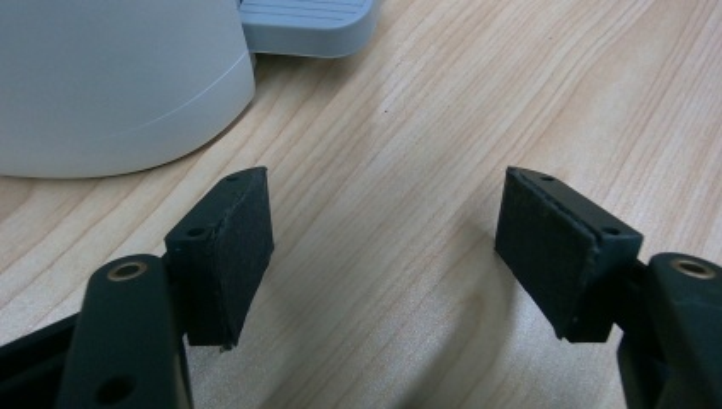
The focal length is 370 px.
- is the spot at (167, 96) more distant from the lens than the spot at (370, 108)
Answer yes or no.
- no
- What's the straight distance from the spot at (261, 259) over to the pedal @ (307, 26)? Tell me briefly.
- About 6.4 centimetres apart.
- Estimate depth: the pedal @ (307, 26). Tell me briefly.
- Roughly 10.2 centimetres.
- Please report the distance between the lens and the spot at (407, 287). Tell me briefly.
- Approximately 10.0 centimetres.
